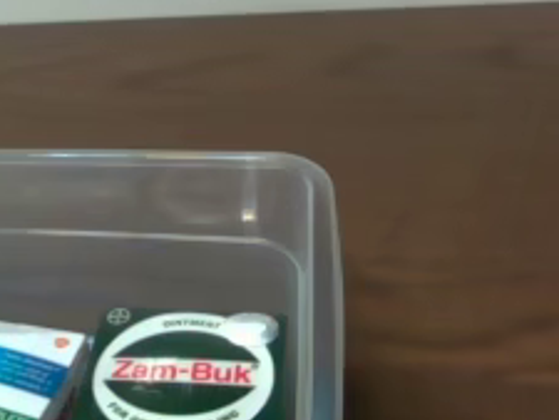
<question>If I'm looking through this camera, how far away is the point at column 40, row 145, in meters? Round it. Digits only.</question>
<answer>0.46</answer>
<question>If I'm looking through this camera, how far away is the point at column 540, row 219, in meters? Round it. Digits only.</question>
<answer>0.41</answer>
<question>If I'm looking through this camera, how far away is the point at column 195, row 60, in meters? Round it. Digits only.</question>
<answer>0.55</answer>
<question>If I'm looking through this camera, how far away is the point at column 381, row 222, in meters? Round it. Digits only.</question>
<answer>0.41</answer>
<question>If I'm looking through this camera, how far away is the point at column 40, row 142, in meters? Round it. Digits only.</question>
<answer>0.47</answer>
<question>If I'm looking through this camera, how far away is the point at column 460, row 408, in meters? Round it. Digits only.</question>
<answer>0.32</answer>
